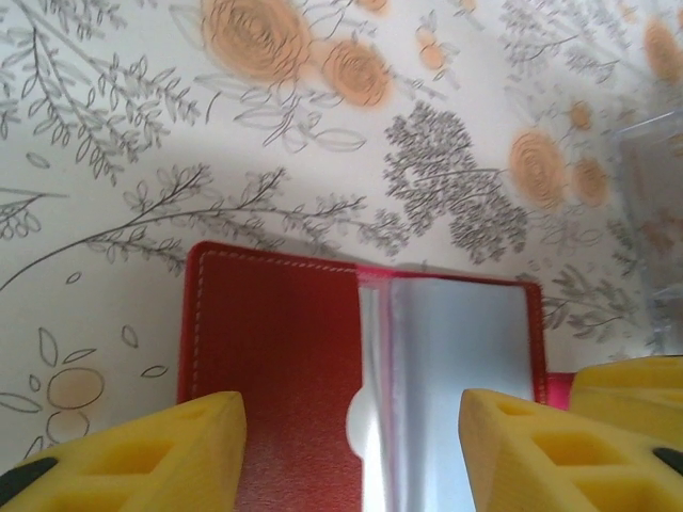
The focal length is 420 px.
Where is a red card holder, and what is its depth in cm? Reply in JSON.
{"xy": [271, 319], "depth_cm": 12.7}
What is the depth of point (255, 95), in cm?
14.5
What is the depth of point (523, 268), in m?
0.195
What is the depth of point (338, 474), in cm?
13.2
